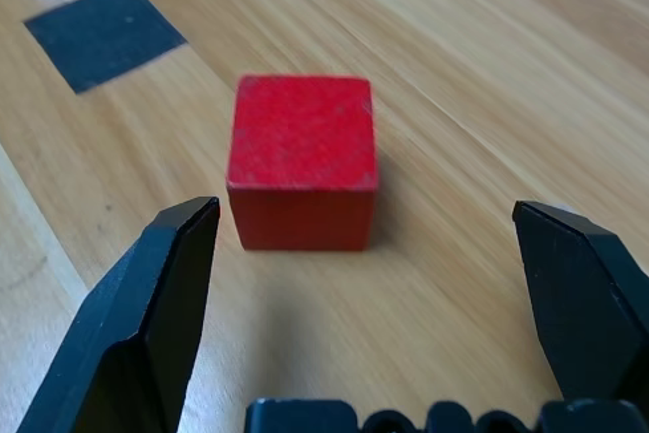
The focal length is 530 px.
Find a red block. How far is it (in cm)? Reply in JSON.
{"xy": [301, 158], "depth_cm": 13.7}
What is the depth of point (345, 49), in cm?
21.6
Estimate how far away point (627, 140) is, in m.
0.190
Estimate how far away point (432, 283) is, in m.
0.158
